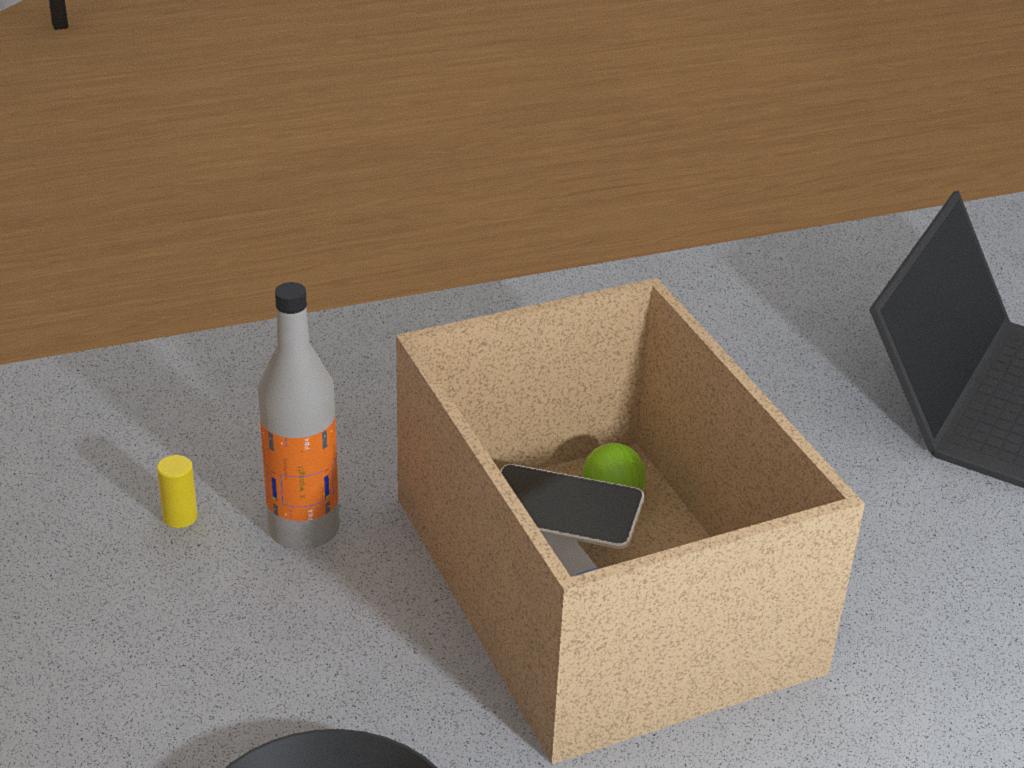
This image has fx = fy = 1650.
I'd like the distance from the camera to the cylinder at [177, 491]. 1.72 metres.
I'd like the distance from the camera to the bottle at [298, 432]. 1.64 metres.
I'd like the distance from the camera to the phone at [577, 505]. 1.72 metres.
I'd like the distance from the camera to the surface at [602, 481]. 1.74 metres.
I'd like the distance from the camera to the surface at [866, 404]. 1.97 metres.
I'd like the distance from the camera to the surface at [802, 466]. 1.55 metres.
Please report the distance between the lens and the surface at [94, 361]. 1.99 metres.
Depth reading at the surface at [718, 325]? 2.10 metres.
